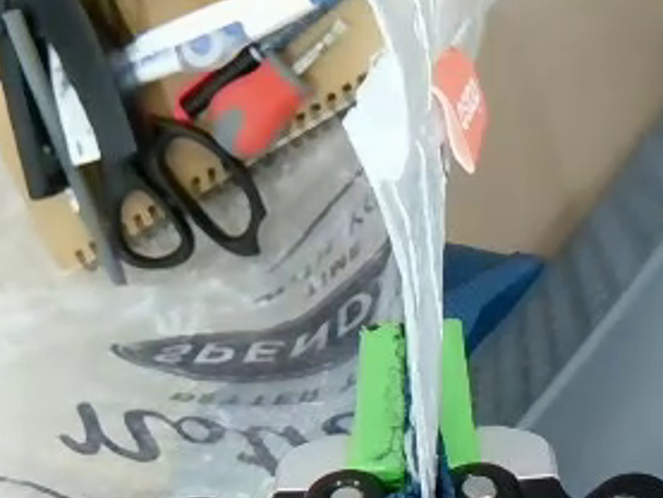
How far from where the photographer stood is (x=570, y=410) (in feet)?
1.313

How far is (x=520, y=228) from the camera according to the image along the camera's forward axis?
0.388 m

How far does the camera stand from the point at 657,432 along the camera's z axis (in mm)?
398

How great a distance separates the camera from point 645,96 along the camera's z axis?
1.212 feet

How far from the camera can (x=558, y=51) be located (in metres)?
0.370
